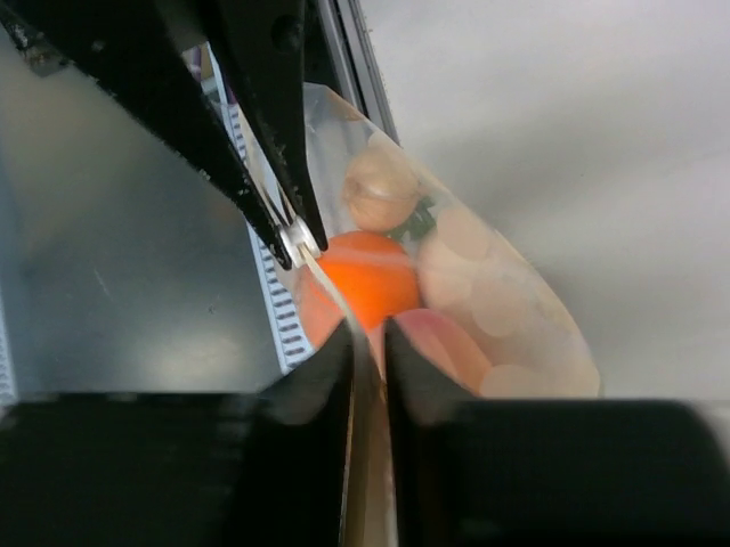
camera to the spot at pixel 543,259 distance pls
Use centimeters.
Somewhere near 34.8 centimeters.
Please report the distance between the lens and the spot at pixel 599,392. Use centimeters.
33.3 centimeters, roughly.
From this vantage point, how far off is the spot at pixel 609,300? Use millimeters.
Estimated at 334 millimeters.
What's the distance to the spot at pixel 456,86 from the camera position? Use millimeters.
Around 370 millimeters.
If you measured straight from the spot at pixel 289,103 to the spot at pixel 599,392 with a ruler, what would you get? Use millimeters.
approx 316 millimeters
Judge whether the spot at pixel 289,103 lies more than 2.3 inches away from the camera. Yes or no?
yes
